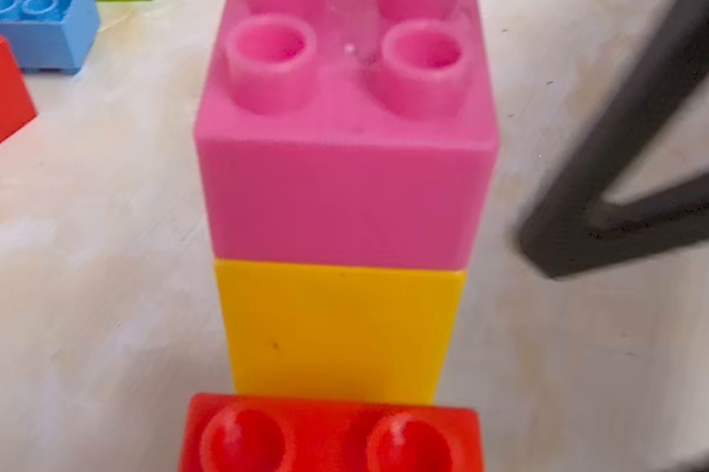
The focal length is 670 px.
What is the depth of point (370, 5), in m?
0.078
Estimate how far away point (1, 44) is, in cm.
23.2
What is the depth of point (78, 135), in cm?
24.9
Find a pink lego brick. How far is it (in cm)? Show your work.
Location: (345, 112)
Edges: (203, 96), (495, 108)
Span in pixels = sqrt((495 - 203)**2 + (108 - 96)**2) = 292 px
Actual span ~ 3.0 cm
Distance = focal length * actual span / span in pixels = 670 * 3.0 / 292 = 6.9 cm
